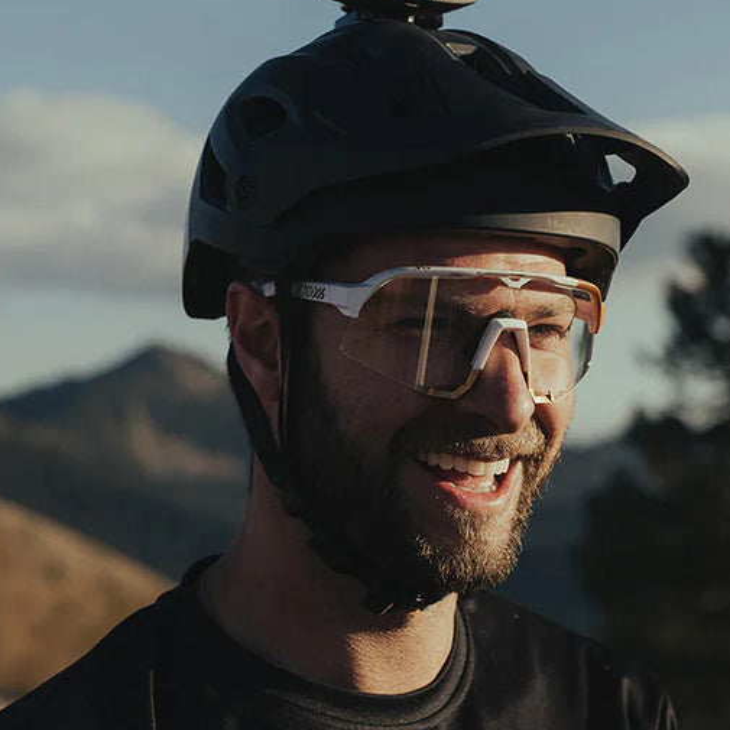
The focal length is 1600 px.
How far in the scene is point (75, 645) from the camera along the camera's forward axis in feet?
140

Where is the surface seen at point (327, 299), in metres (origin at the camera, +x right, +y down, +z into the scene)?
(-0.06, -0.11, 2.76)

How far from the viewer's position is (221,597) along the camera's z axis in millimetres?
2802

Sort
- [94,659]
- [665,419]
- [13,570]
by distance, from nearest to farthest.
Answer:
[94,659]
[665,419]
[13,570]

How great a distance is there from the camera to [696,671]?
2698cm

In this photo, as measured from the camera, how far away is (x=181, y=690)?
102 inches

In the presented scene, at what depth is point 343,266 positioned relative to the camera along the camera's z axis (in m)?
2.78

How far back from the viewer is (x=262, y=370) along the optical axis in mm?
2933

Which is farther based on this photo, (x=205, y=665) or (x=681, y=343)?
(x=681, y=343)

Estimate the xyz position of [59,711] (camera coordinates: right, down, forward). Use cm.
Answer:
(-47, 53, 245)

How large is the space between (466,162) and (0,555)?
156ft

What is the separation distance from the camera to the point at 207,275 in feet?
11.0

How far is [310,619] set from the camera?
272 centimetres

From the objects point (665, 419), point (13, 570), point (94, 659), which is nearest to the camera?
point (94, 659)

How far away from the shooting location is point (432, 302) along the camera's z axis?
270 centimetres

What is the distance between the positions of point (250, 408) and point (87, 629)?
140 ft

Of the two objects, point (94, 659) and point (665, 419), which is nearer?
point (94, 659)

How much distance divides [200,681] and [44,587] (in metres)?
45.8

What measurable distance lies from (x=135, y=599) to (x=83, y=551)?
546 centimetres

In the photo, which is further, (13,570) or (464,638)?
(13,570)

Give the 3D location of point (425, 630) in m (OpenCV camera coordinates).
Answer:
(0.11, 0.47, 2.79)

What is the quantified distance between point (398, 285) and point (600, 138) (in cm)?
52

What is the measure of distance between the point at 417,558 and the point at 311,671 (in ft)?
0.89
